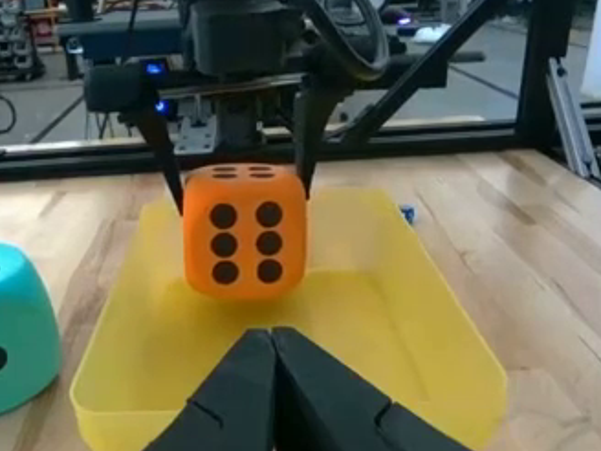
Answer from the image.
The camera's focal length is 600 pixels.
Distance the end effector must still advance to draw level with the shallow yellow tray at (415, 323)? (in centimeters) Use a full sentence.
The forward distance from the fingertips along the tool axis to the shallow yellow tray at (415, 323) is 23.2 centimeters.

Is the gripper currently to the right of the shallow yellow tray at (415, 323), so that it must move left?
No

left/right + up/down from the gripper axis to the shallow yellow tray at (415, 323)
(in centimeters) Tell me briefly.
Go 11.1 centimeters to the right and 11.5 centimeters down.

